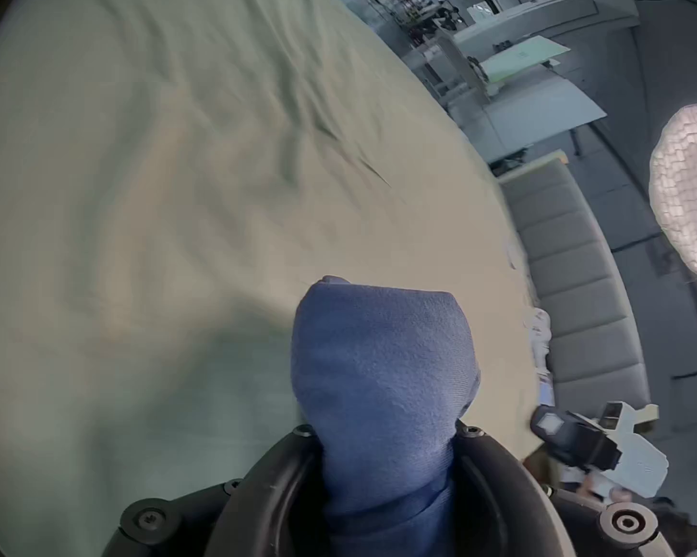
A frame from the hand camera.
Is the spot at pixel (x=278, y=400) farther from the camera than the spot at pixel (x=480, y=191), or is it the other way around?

The spot at pixel (x=480, y=191).

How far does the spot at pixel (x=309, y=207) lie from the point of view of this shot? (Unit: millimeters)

224 mm.

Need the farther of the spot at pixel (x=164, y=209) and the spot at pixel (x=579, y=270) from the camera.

The spot at pixel (x=579, y=270).

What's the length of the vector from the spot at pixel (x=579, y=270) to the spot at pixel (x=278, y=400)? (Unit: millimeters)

1083 mm.

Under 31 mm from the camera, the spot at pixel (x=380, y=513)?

No.

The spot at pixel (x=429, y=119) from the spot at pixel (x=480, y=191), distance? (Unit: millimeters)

281 mm.

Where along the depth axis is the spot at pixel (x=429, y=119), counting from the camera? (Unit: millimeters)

649 mm.

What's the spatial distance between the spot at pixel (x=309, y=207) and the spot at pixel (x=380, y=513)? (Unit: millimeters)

211 mm.

